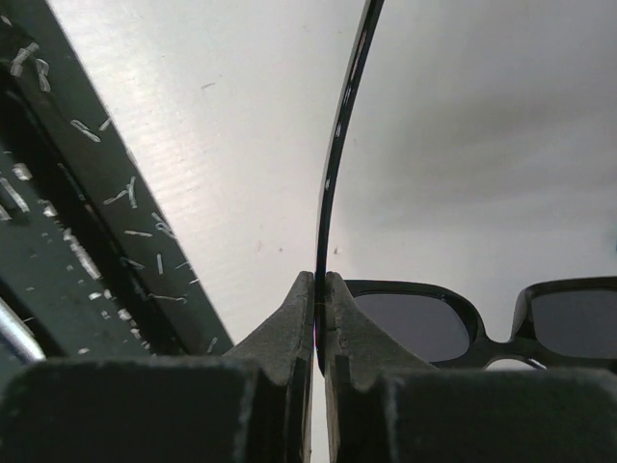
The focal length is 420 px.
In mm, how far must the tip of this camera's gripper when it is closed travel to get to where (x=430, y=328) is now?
47

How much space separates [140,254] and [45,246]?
3.9 cm

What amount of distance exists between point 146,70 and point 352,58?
0.077 metres

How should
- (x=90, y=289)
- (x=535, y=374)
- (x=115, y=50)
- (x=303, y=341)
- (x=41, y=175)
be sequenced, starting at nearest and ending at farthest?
(x=535, y=374)
(x=303, y=341)
(x=115, y=50)
(x=41, y=175)
(x=90, y=289)

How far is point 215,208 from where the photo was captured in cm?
18.7

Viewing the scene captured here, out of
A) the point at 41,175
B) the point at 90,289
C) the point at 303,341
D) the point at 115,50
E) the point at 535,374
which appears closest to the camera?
the point at 535,374

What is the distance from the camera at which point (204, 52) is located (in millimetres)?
153

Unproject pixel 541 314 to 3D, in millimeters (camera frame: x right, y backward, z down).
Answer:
(91, -157, 32)

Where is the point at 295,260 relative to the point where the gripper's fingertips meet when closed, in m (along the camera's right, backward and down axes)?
(-0.010, -0.057, -0.003)

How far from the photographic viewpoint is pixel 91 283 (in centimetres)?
20.0

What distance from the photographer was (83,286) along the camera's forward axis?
20.1 cm

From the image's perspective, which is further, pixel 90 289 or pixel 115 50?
pixel 90 289

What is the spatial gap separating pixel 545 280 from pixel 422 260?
0.256 ft

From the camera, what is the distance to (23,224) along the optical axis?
0.180 metres

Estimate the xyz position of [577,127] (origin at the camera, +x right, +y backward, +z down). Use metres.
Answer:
(0.123, -0.183, -0.047)

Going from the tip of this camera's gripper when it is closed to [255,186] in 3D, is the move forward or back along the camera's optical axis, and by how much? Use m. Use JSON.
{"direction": "forward", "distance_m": 0.034}

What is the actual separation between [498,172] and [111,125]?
0.171 m

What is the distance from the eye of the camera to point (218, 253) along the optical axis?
199 millimetres

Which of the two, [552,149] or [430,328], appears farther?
[552,149]

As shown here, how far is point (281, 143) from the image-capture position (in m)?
0.174

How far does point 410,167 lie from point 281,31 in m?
0.079

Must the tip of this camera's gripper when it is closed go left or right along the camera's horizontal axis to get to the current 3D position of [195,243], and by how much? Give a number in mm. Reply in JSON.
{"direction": "left", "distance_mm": 57}

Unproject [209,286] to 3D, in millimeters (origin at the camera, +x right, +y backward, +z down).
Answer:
(-49, -209, 28)

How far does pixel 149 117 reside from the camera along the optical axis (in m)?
0.164

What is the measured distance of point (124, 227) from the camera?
19.6cm

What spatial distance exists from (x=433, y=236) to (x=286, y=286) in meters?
0.079
